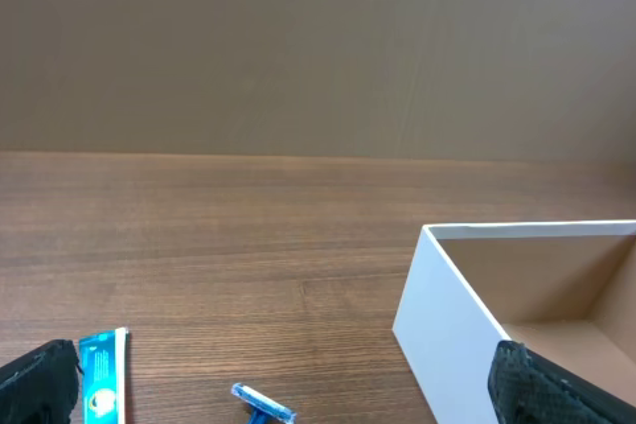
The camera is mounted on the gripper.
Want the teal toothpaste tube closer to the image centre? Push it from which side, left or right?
left
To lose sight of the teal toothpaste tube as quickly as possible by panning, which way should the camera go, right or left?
right
